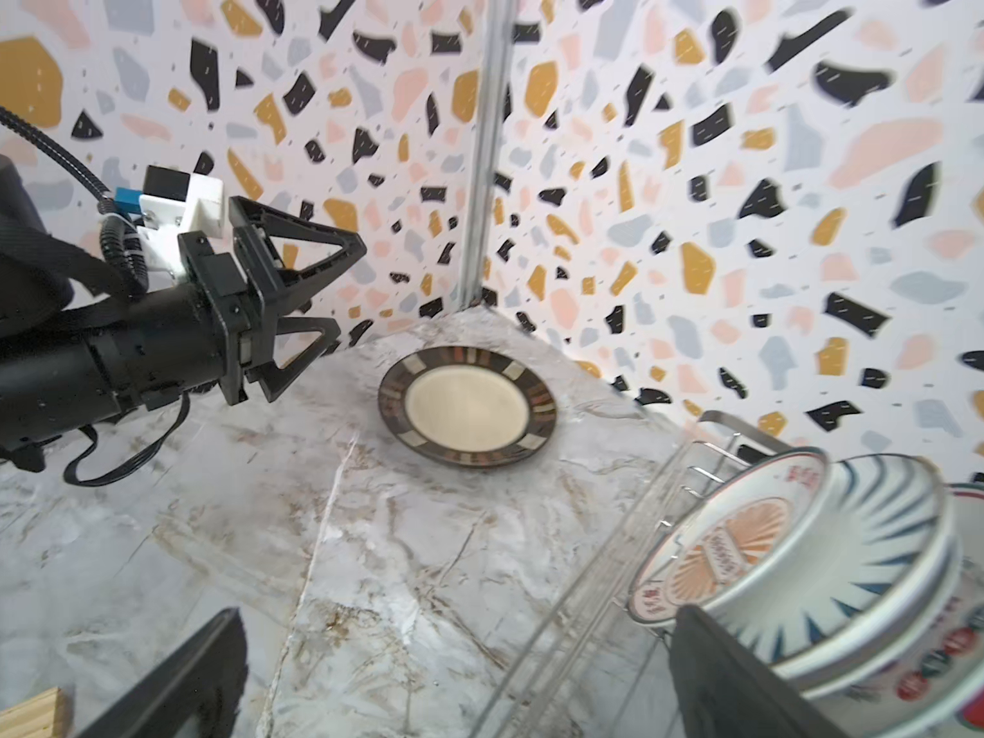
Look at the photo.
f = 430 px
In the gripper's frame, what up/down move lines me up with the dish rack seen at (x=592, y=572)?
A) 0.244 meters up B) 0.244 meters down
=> B
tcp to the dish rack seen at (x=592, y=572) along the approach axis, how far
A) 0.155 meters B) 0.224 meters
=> B
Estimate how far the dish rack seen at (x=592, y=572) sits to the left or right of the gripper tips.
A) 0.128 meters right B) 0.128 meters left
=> A
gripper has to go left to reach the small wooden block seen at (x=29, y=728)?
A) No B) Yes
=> B
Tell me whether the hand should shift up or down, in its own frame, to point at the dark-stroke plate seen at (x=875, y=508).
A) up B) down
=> B
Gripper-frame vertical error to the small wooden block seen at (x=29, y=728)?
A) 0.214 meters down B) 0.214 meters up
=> A
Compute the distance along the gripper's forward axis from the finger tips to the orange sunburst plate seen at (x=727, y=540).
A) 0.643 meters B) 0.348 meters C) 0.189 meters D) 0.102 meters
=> C
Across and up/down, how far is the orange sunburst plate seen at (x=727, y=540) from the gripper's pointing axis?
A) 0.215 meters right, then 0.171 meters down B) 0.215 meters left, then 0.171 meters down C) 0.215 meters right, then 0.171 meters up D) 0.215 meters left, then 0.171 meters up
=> A
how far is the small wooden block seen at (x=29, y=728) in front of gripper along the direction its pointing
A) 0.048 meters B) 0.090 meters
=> B
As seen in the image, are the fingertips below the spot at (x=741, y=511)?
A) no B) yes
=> B
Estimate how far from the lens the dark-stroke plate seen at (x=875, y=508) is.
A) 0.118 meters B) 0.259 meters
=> B
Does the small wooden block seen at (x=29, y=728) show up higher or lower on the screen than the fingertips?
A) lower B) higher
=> A
